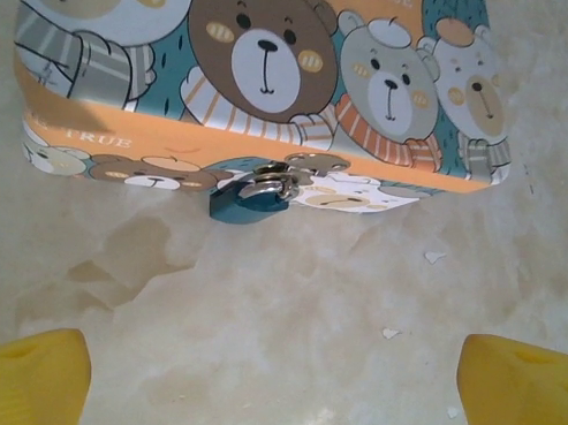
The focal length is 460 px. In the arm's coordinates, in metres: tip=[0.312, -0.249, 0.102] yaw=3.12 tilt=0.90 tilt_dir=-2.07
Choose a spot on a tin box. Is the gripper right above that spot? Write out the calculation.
Tin box: pixel (256, 14)
Going straight down, the gripper lands at: (151, 347)
Offset right in the picture ≈ 0.001 m
Offset up in the picture ≈ 0.095 m
Picture right, in the arm's axes = (cos(yaw), sin(yaw)) = (cos(3.12), sin(3.12)) = (-1.000, 0.022)
Picture up, in the arm's axes = (-sin(yaw), cos(yaw)) = (-0.022, -1.000)
Move = offset right × picture right + offset up × picture up = 0.001 × (-1.000, 0.022) + 0.095 × (-0.022, -1.000) = (-0.003, -0.095) m
Goal = tip + move = (0.312, -0.249) + (-0.003, -0.095) = (0.309, -0.344) m
Length of the move = √((-0.003)² + (-0.095)²) = 0.095 m
Lined up (within 0.02 m)? 0.095 ≥ 0.02, so no
